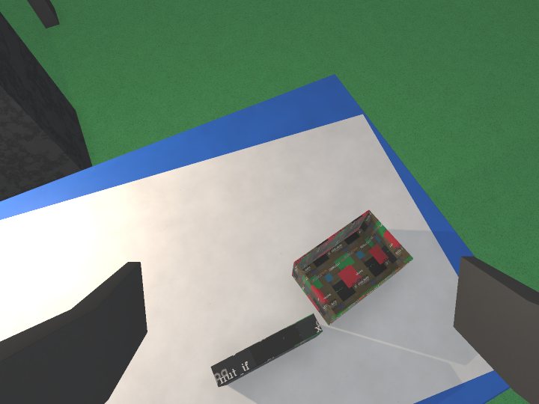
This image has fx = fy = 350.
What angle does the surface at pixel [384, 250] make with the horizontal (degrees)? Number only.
90
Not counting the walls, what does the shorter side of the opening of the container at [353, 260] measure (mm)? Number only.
79
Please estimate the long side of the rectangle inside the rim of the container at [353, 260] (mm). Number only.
121
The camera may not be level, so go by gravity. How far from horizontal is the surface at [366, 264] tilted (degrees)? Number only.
0
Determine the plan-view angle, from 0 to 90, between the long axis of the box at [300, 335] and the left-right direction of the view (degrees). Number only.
26
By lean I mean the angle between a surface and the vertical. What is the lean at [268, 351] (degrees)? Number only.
90
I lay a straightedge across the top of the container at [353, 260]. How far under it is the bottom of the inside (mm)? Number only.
65
